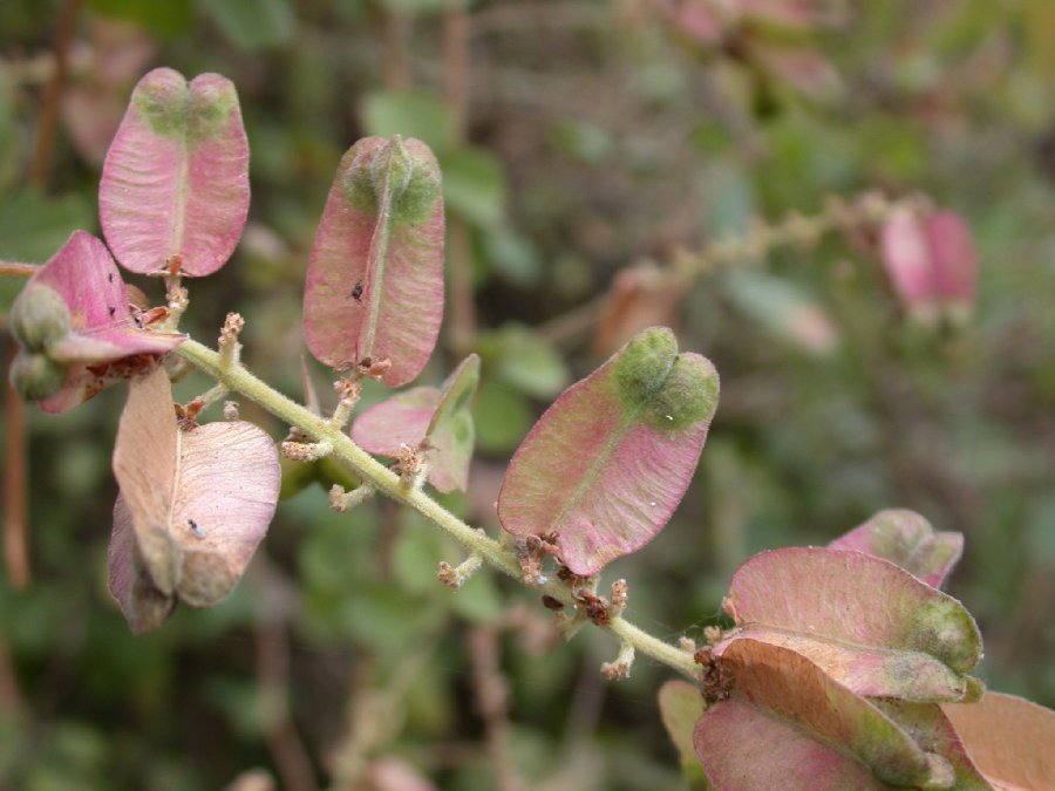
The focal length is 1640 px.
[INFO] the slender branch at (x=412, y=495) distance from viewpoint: 14.7 centimeters.
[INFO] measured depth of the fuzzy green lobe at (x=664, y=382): 14.7 centimeters.
